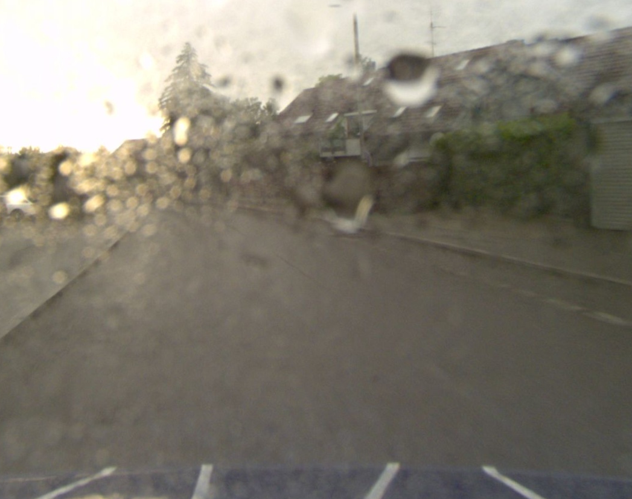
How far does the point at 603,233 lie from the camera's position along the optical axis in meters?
12.5

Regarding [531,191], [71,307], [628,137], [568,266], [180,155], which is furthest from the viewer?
[180,155]

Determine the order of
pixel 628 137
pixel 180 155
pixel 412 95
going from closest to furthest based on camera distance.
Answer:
pixel 628 137 < pixel 412 95 < pixel 180 155

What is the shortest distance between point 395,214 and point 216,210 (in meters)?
14.3

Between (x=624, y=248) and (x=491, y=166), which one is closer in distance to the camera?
(x=624, y=248)

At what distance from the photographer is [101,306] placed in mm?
7609

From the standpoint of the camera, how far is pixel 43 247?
47.7 feet

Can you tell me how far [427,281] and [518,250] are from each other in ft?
12.1

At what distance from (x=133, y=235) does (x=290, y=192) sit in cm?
1555

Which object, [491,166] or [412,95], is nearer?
[491,166]

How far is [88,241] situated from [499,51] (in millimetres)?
25203

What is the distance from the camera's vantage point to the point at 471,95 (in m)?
28.3

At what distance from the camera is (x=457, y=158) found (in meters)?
20.3

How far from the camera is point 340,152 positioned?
31.8 meters

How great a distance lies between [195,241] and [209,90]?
59.7 meters

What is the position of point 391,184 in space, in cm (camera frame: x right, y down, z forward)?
(268, -260, 2229)

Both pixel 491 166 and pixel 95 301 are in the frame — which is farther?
pixel 491 166

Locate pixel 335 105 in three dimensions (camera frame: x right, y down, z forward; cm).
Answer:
(97, -962, 3662)

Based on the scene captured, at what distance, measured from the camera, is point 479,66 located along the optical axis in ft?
103

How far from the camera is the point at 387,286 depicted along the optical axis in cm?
876

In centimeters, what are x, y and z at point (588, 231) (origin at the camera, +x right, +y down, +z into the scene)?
(545, -46, 1283)

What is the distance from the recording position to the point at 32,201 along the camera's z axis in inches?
1108

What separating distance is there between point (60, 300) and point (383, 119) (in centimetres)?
2641
